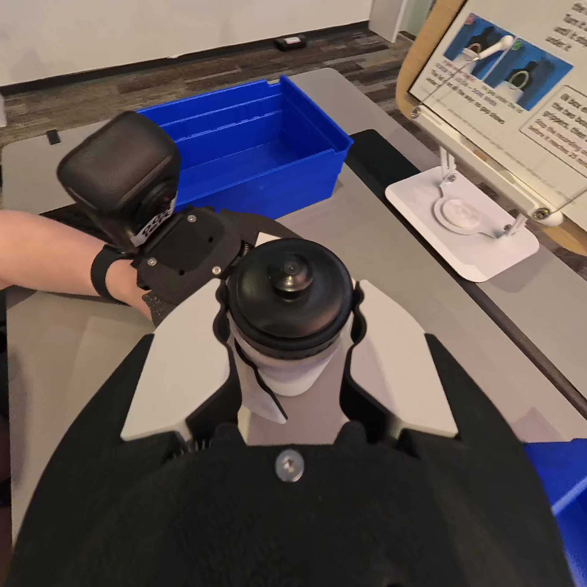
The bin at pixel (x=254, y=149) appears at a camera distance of 49.1 centimetres.
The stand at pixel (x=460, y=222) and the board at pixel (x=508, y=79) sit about 19.2 centimetres from each other.
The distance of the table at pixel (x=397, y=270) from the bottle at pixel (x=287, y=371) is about 29.5 centimetres.
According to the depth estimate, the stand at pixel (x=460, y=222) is 40.6 centimetres from the camera.
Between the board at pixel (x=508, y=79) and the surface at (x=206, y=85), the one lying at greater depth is the surface at (x=206, y=85).
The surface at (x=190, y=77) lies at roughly 205.7 centimetres from the camera.
